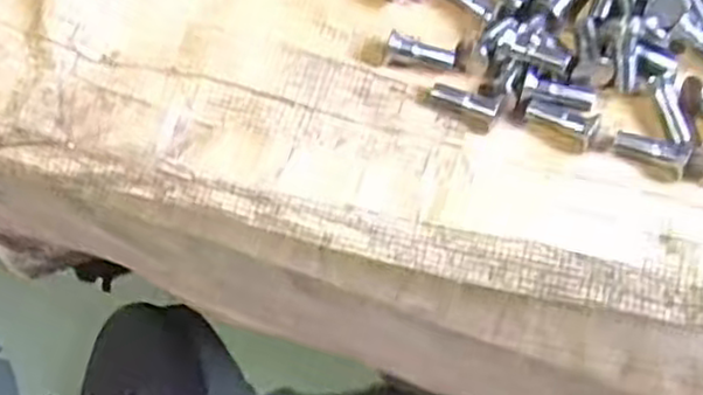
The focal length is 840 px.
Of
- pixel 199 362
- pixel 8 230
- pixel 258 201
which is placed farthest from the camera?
pixel 199 362

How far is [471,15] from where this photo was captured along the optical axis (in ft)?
1.41

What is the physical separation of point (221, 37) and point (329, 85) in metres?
0.06

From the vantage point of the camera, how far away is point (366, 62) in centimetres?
42.3

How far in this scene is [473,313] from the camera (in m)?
0.40

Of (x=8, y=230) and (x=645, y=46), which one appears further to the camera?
(x=8, y=230)

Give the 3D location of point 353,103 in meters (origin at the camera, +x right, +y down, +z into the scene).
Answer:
(0.001, -0.046, 0.407)

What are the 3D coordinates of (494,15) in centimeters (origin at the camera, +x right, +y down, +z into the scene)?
(7.3, -9.3, 42.7)

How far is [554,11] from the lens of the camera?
430 millimetres

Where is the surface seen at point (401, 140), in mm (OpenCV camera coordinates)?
(24, -27, 400)

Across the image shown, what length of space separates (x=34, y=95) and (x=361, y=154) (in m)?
0.16

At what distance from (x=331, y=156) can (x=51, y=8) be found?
155 millimetres

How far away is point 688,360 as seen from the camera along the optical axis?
0.38 metres

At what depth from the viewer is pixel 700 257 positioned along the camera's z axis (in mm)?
376

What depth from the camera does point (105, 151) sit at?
39.6 centimetres

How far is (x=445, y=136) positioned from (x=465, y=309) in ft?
0.27

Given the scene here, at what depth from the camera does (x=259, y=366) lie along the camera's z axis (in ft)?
2.24

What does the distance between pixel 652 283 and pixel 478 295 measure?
3.08 inches

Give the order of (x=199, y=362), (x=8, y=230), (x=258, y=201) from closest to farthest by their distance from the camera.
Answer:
1. (x=258, y=201)
2. (x=8, y=230)
3. (x=199, y=362)

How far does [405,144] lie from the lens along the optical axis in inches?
15.74

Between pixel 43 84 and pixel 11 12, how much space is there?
0.143ft

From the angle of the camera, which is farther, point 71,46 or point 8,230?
point 8,230
